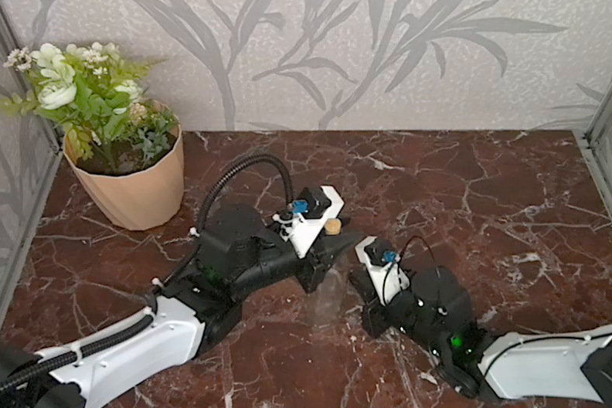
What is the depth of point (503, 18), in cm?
106.5
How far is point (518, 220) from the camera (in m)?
1.095
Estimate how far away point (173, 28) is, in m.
1.074
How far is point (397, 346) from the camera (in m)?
0.931
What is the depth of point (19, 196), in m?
1.150
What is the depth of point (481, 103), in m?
1.220
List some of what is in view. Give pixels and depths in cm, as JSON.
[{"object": "potted plant in beige pot", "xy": [123, 146], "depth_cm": 98.5}]
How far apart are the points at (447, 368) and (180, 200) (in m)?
0.617
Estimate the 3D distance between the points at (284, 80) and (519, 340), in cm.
70.6
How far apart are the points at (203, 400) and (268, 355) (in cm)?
12.0
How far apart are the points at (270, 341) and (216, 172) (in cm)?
38.9
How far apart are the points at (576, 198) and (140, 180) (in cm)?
83.4
